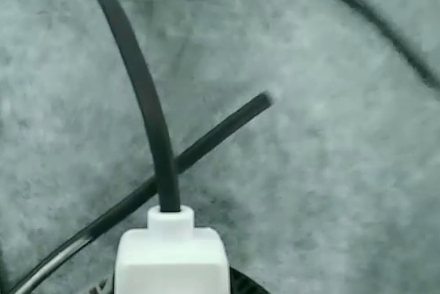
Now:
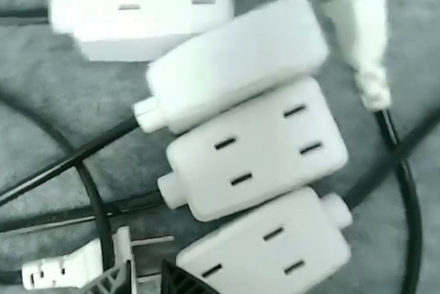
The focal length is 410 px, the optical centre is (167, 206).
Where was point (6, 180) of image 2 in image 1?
out of view
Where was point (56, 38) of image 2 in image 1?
out of view
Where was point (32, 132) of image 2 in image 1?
out of view
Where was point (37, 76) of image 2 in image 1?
out of view
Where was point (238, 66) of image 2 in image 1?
out of view
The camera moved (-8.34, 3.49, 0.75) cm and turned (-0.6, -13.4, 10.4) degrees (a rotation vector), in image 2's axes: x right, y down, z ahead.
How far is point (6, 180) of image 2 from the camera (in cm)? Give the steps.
Match in image 1: out of view, so can't triangulate
Depth ≈ 12.7 cm
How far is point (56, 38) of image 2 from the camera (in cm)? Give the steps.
Match in image 1: out of view, so can't triangulate
Depth ≈ 12.3 cm
